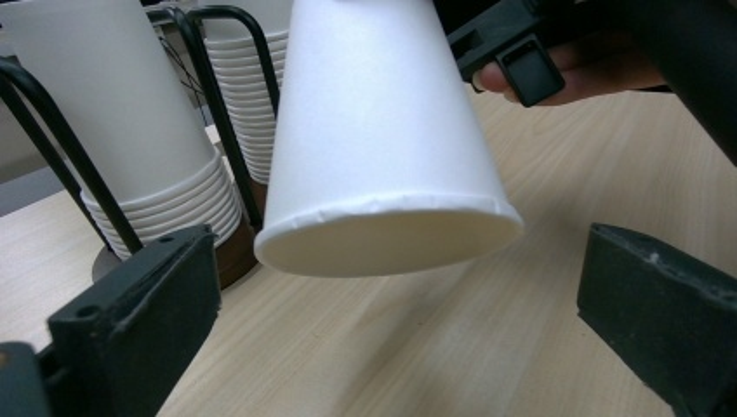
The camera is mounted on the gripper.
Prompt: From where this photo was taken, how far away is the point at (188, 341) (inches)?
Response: 3.0 in

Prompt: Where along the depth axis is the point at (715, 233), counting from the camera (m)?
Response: 0.195 m

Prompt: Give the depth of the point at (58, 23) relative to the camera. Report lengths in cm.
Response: 14.9 cm

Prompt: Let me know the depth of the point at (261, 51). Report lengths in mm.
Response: 201 mm

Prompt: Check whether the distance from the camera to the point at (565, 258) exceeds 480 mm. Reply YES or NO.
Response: NO

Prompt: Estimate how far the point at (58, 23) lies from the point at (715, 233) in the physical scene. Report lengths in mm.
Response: 319 mm

